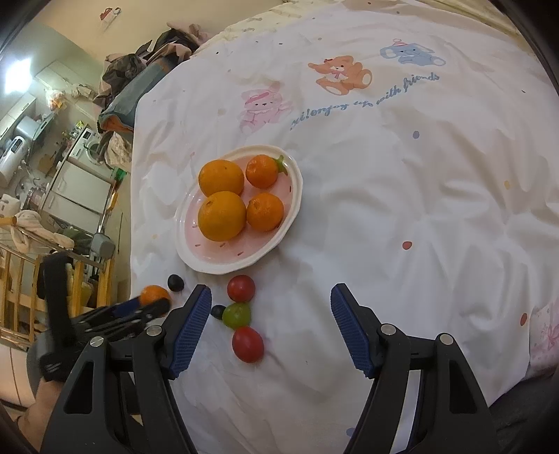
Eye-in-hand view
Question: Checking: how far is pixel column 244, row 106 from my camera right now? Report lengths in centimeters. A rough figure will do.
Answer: 38 cm.

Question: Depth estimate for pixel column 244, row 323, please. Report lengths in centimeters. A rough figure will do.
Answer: 21 cm.

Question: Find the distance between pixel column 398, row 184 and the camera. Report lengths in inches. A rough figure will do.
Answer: 8 in.

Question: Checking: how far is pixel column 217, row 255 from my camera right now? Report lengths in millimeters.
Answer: 275 mm.

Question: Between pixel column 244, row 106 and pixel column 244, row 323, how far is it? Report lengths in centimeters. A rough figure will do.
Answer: 39 cm.

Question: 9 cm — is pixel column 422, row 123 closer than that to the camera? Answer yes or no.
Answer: No.

